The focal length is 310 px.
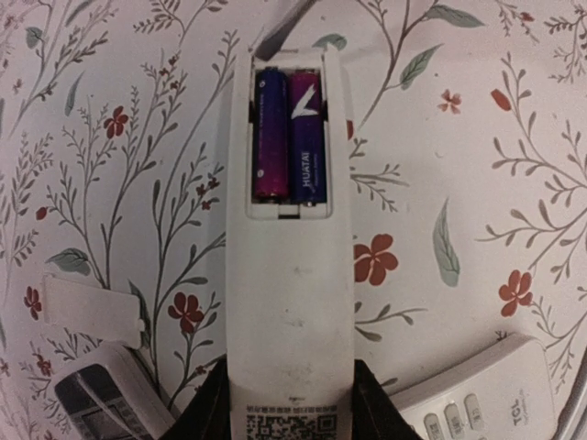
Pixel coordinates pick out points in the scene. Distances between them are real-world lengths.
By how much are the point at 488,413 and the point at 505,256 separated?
0.061 m

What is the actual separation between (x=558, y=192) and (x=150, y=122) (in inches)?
6.99

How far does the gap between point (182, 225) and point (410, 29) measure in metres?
0.124

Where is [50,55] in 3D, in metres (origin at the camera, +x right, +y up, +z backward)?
(-0.142, 0.095, -0.131)

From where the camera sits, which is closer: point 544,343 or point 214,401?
point 214,401

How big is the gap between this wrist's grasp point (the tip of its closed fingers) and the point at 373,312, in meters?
0.036

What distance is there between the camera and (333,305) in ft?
0.264

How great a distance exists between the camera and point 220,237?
114mm

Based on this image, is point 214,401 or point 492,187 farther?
point 492,187

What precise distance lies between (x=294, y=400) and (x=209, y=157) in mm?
89

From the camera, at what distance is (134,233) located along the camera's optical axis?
117 millimetres

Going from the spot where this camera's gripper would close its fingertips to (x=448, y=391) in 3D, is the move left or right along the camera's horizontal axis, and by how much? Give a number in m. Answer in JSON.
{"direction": "right", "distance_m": 0.054}

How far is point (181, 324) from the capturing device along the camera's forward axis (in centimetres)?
11.3

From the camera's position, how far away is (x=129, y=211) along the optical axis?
0.118 metres

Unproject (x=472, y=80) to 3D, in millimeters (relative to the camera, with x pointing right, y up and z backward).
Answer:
(76, 56, -107)

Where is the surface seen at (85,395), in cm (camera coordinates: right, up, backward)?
(-8.8, -7.7, -9.9)

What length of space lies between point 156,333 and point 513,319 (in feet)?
0.479

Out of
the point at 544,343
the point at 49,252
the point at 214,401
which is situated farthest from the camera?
the point at 49,252

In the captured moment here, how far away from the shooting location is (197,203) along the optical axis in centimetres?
11.5

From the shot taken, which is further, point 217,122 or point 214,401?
point 217,122

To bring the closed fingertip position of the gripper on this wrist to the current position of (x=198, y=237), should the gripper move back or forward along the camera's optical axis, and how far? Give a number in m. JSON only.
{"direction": "forward", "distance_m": 0.021}

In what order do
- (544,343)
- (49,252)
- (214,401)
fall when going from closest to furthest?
(214,401), (544,343), (49,252)

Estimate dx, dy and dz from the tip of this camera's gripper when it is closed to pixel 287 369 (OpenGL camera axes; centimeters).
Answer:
(-0.1, 1.1, 1.7)

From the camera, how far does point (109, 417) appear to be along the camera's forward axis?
0.097 m

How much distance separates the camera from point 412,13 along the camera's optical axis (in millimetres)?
111

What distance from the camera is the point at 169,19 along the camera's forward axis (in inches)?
4.81

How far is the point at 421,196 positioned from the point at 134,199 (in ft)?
0.369
